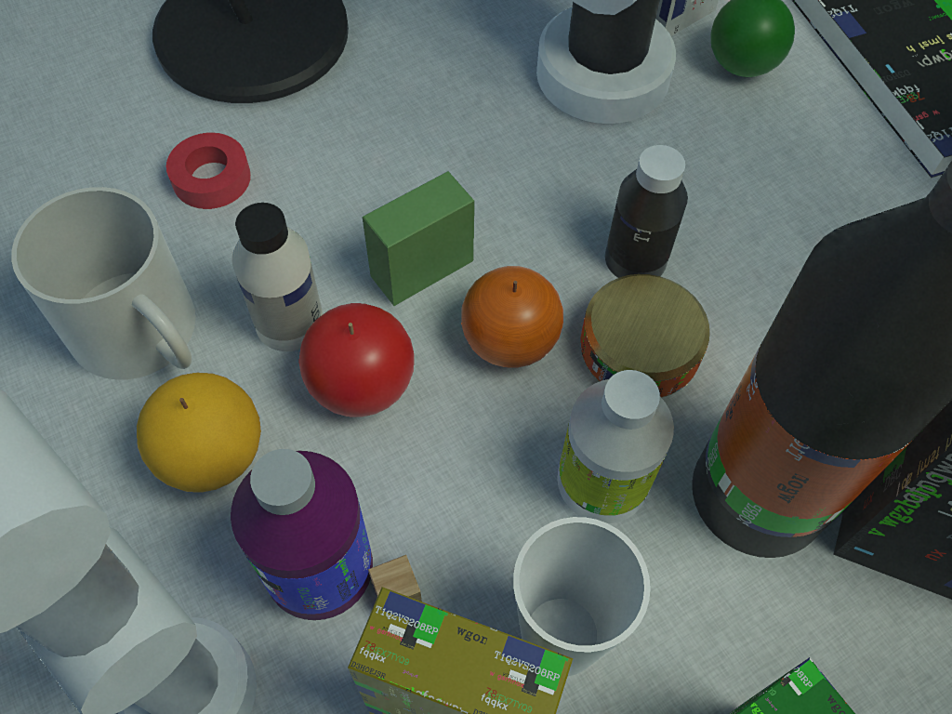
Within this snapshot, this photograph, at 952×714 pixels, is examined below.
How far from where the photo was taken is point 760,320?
69.1cm

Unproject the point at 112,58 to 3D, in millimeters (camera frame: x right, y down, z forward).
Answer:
(-308, -253, 811)

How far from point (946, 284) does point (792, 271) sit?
342 millimetres

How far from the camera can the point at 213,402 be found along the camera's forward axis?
22.73 inches

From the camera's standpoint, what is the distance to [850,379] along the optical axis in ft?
1.36

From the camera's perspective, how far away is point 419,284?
689 mm

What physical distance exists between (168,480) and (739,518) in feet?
1.13

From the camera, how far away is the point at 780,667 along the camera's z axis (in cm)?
57.1

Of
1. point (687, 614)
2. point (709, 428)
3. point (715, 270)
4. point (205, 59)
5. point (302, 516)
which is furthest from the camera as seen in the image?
point (205, 59)

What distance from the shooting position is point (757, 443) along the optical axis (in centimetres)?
50.7

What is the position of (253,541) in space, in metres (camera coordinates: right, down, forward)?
(-0.114, 0.095, 0.491)

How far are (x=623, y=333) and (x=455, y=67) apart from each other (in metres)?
0.31

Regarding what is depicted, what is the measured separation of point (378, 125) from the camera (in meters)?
0.78

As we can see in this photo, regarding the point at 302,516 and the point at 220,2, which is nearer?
the point at 302,516

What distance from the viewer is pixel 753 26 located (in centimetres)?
75.6

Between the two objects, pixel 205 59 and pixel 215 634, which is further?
pixel 205 59

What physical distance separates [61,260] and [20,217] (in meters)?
0.11
